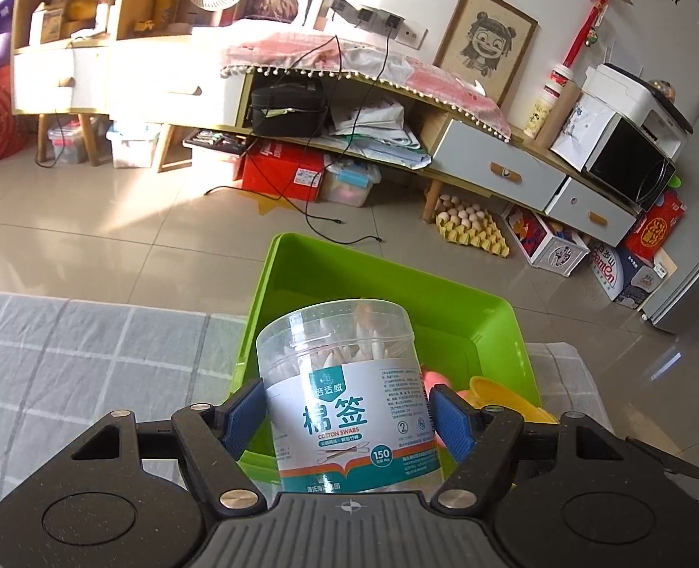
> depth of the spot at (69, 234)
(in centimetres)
approximately 73.6 centimeters
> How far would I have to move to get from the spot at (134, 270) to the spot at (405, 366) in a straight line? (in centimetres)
approximately 79.1 centimeters
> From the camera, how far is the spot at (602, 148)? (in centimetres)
approximately 94.6 centimeters
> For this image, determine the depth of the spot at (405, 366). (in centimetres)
approximately 12.9 centimeters
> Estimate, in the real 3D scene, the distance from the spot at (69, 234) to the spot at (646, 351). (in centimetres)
approximately 216.1 centimeters
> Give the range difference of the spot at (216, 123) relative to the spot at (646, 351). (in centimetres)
approximately -37.2 centimeters
